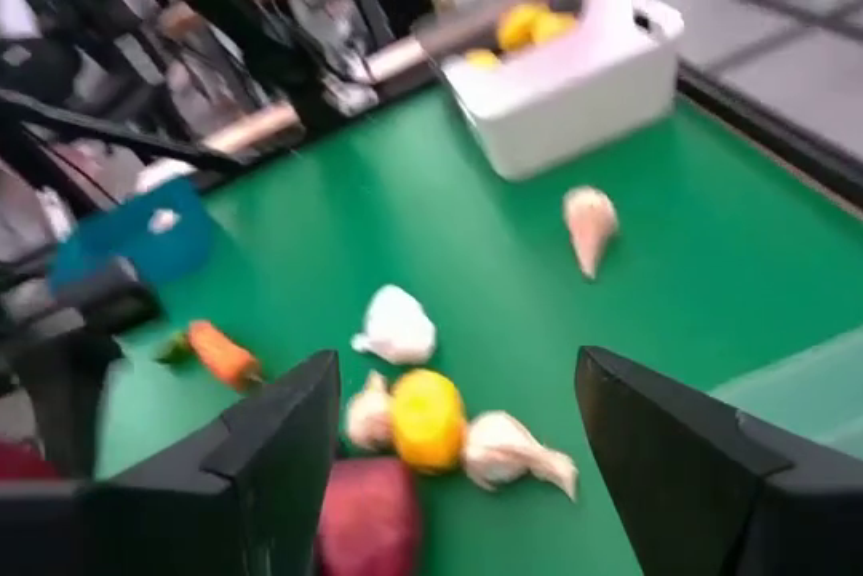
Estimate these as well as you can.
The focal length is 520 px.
If the camera were focused on the garlic bulb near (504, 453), would switching to the fruit near (553, 24) mean focusing nearer?
Answer:
no
If this photo were flipped upside down, would the lemon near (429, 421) appear above the fruit near (553, 24)?
Answer:
yes
